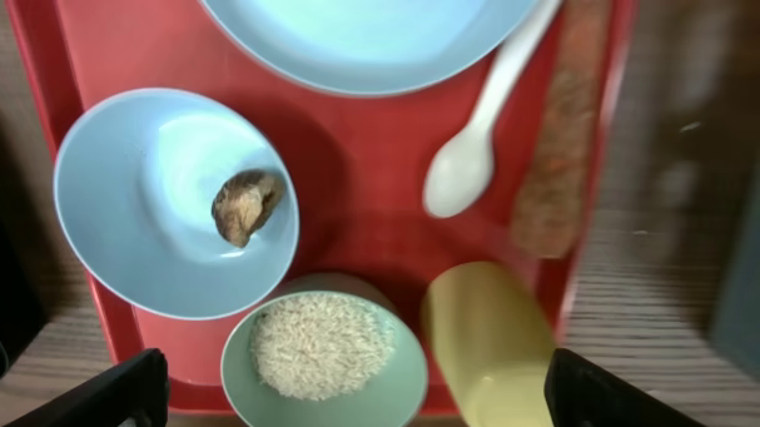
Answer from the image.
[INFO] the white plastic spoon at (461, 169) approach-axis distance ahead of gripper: 14.6 cm
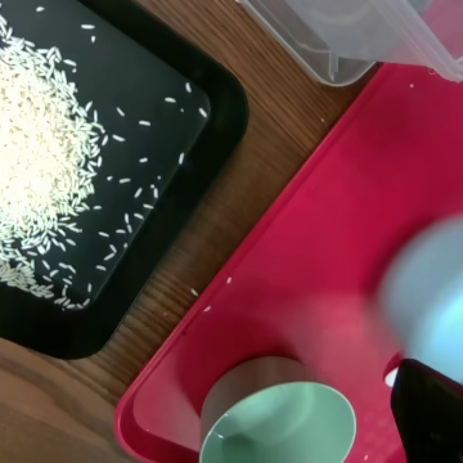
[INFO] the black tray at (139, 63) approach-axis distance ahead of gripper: 17.9 cm
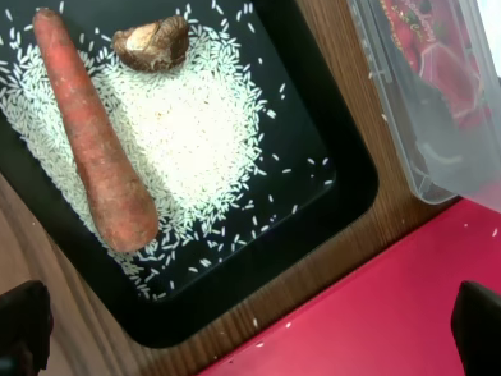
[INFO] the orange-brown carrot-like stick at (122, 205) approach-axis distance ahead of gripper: 12.2 cm
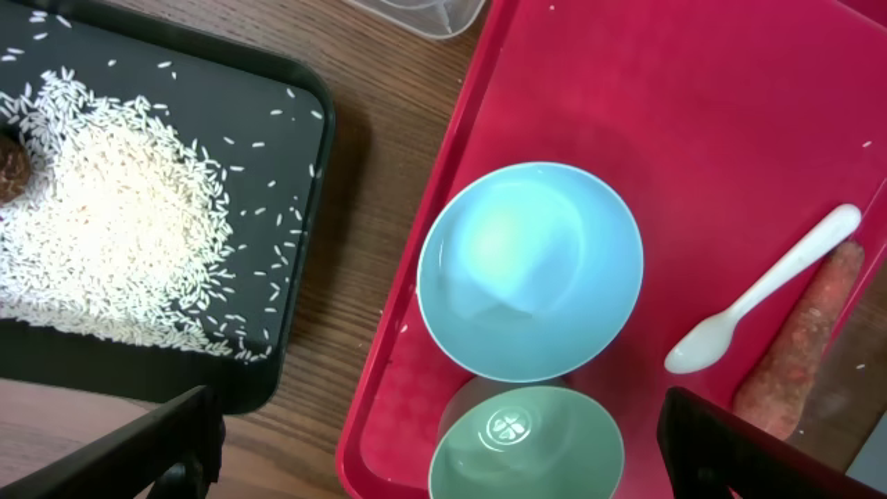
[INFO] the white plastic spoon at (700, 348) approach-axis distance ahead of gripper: 17.3 cm
